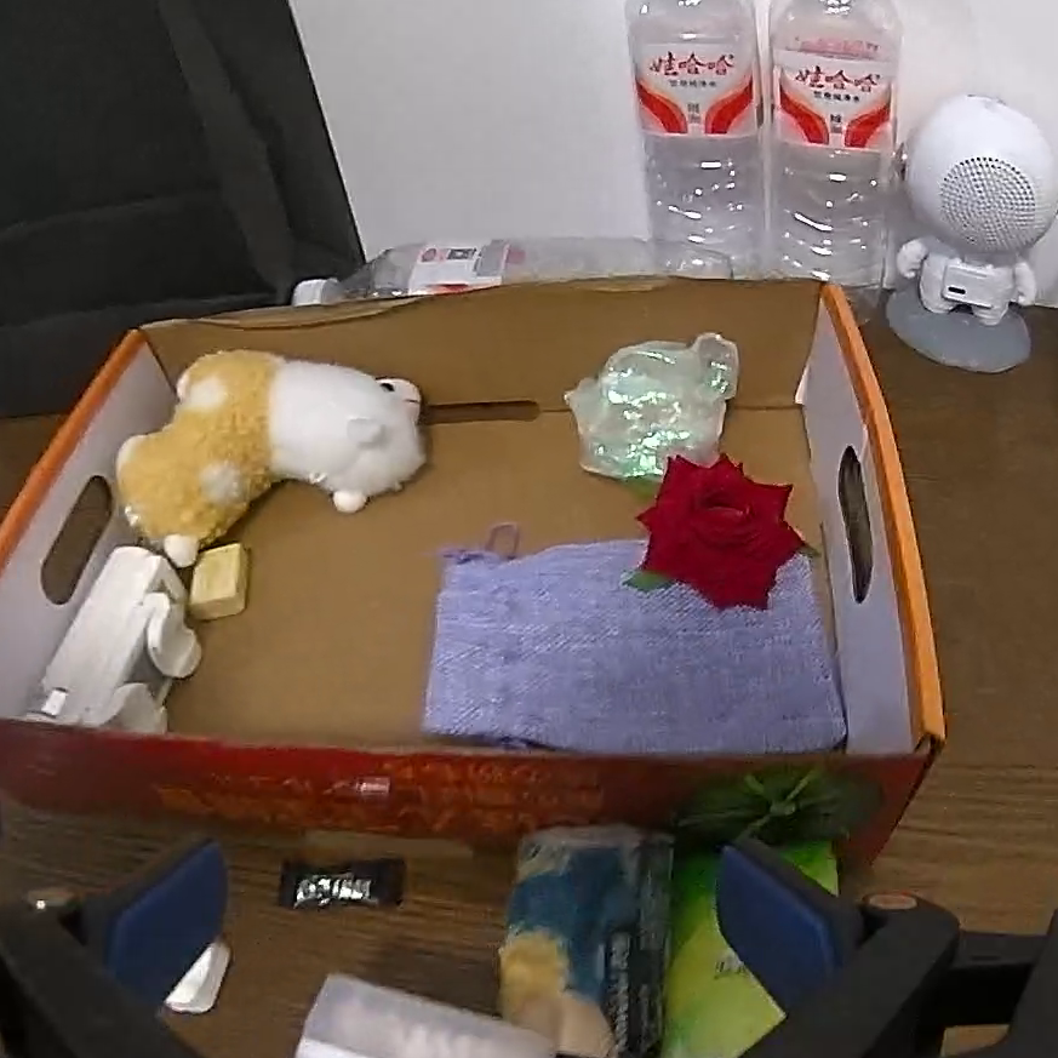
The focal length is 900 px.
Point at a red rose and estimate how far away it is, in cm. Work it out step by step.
Pixel: (722, 530)
Edge pixels: (653, 499), (788, 563)
Size in pixels = √((788 − 653)² + (563 − 499)²) = 149 px
True size ≈ 5.5 cm
Distance = focal length × true size ÷ size in pixels = 900 × 5.5 ÷ 149 = 33.2 cm
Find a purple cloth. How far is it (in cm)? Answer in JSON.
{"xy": [595, 657], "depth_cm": 31.4}
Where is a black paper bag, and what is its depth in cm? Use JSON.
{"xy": [74, 93], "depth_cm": 34.0}
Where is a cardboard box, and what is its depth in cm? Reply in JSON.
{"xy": [916, 615], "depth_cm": 22.5}
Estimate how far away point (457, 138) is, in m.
0.445
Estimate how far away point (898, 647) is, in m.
0.235
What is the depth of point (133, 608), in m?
0.339
